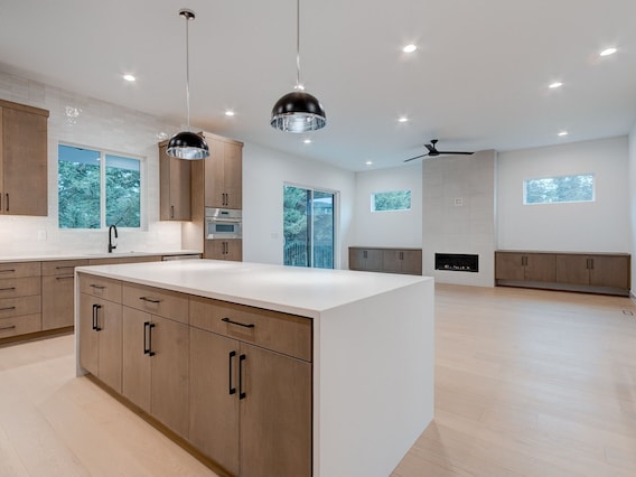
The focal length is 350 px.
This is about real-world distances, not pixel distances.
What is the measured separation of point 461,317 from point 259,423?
13.5 ft

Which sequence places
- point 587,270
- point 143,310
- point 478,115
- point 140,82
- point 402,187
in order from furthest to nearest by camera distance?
point 402,187
point 587,270
point 478,115
point 140,82
point 143,310

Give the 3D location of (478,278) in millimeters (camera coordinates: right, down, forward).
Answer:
(3535, 876, 7761)

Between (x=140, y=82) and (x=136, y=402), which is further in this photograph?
(x=140, y=82)

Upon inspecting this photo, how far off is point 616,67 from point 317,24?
3.32m

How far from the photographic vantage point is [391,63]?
3.65m

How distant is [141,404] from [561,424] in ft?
8.36

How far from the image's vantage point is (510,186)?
774 cm

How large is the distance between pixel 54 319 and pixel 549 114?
7.13m

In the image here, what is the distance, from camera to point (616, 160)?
664 centimetres

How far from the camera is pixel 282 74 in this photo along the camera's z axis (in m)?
3.87

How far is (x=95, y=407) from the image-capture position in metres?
2.26

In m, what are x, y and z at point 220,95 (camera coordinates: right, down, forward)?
(-1.28, -1.86, 4.45)

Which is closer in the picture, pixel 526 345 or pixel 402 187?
pixel 526 345

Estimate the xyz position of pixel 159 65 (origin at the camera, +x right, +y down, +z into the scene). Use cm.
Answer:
(-169, -184, 360)

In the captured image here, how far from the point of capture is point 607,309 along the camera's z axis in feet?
17.7

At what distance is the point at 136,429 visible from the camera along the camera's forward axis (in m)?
2.02

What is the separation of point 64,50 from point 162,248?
282 cm

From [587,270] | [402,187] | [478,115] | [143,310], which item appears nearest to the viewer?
[143,310]

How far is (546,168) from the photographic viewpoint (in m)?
7.28

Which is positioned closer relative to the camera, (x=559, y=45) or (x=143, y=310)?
(x=143, y=310)

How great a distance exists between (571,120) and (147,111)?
6.50 metres

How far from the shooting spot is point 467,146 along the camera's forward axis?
7275 mm
